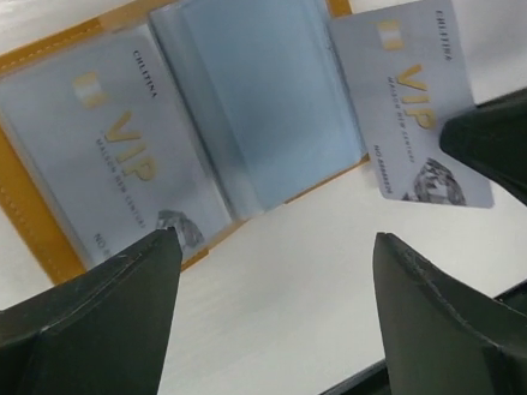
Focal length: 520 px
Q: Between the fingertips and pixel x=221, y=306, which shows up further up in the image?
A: The fingertips.
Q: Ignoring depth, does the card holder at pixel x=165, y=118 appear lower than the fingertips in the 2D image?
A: No.
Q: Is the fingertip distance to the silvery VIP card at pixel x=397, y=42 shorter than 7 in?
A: yes
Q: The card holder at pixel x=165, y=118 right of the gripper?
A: no
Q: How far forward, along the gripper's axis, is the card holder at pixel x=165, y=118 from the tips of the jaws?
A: About 61 mm.
